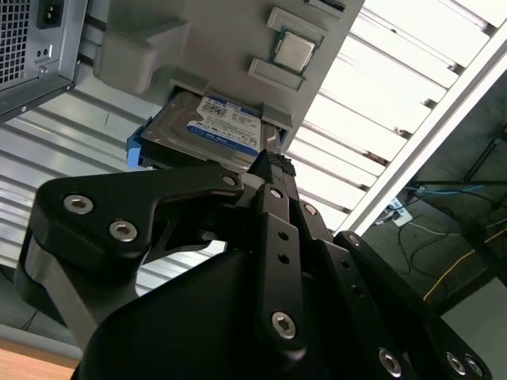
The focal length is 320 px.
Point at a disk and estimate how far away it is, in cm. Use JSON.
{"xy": [214, 127], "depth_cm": 25.4}
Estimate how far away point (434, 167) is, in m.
1.286
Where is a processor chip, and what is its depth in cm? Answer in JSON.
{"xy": [293, 51], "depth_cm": 29.8}
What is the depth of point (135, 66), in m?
0.187
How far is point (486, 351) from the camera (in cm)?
147.5
